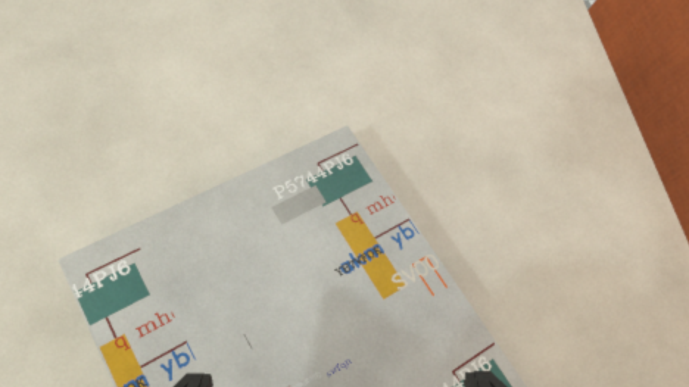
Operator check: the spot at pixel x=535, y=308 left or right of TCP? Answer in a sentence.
Relative to the end effector, the spot at pixel x=535, y=308 falls on the right.

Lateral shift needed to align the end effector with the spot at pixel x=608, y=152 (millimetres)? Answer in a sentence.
Measured sideways from the fingers, the position of the spot at pixel x=608, y=152 is 157 mm to the right.

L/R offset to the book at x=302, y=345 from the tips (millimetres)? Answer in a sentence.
I need to move sideways to line up with the book at x=302, y=345, and the move is 13 mm to the left.

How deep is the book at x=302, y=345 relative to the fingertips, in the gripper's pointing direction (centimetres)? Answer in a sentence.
Along the tool axis, the book at x=302, y=345 sits beyond the tool tip by 5.6 cm.

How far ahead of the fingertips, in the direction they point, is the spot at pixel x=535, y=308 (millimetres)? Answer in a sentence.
To be level with the spot at pixel x=535, y=308, the gripper must still advance 100 mm.

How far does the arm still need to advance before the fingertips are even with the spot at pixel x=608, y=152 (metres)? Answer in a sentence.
Only counting the approach direction, the spot at pixel x=608, y=152 is forward of the fingertip plane by 0.174 m.

